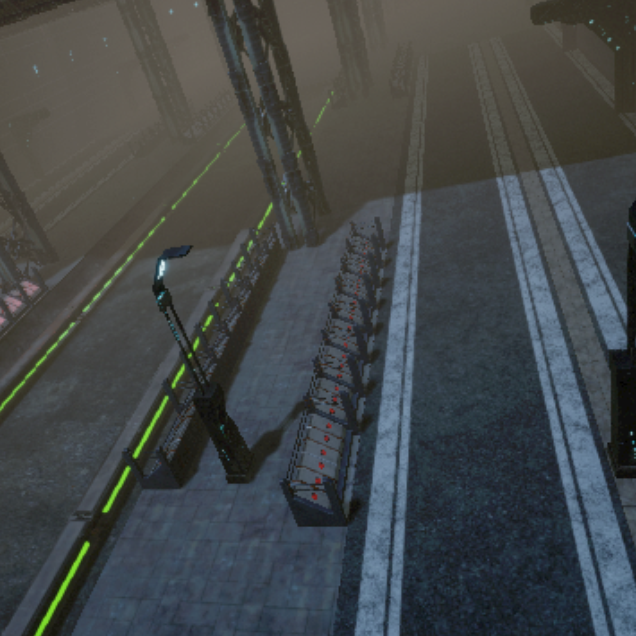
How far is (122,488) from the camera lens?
48.5 ft

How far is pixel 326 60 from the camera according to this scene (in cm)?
5275

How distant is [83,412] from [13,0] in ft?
44.4

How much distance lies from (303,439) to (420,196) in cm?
1337

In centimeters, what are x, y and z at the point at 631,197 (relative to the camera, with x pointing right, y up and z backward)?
(972, 379, -1839)

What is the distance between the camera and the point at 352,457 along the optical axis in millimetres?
12505

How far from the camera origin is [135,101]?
57.7m

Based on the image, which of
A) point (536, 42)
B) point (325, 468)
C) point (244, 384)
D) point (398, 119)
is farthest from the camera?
point (536, 42)

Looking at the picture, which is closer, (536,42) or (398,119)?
(398,119)

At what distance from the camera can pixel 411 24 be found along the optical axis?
185 ft

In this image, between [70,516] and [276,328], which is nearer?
[70,516]

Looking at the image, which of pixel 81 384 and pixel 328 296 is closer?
pixel 328 296

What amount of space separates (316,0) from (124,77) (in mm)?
26916

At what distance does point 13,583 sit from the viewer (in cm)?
1340

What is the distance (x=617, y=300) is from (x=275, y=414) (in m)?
8.89

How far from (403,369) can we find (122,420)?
888cm

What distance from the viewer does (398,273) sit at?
59.9 ft

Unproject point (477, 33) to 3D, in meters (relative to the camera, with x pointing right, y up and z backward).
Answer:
(12.28, 22.25, -44.46)

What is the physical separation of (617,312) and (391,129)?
63.1 feet

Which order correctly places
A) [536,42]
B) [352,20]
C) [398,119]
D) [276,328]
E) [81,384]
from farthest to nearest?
[536,42] > [352,20] > [398,119] > [81,384] > [276,328]

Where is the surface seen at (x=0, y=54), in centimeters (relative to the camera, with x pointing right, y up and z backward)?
(-2442, 2028, -4168)

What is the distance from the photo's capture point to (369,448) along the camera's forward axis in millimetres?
12631

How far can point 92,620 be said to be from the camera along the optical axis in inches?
427
